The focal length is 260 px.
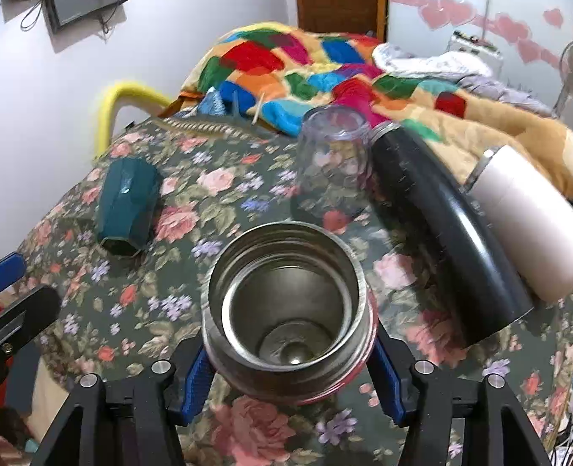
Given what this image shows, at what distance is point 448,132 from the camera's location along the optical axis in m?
0.457

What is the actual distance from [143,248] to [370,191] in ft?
0.765

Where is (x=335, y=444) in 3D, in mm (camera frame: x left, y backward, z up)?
(-33, -130, -140)

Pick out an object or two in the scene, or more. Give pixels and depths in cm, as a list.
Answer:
- red steel-mouthed cup [285,310]: 10.5 cm

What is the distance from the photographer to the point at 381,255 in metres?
0.209

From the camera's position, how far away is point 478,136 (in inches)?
16.35

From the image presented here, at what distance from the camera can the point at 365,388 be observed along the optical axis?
15.0 cm

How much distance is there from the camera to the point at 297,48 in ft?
2.217

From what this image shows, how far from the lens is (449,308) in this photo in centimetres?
15.7

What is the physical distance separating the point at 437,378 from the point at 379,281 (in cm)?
13.7

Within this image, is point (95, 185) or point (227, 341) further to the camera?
point (95, 185)

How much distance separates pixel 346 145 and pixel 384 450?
222mm

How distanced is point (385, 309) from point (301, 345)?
0.348ft

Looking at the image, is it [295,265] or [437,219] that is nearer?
[295,265]

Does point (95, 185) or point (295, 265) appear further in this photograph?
point (95, 185)

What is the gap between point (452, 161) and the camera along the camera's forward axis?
399mm

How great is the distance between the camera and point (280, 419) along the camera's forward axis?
14.5 centimetres

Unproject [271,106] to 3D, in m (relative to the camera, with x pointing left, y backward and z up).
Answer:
(0.032, -0.518, 0.274)
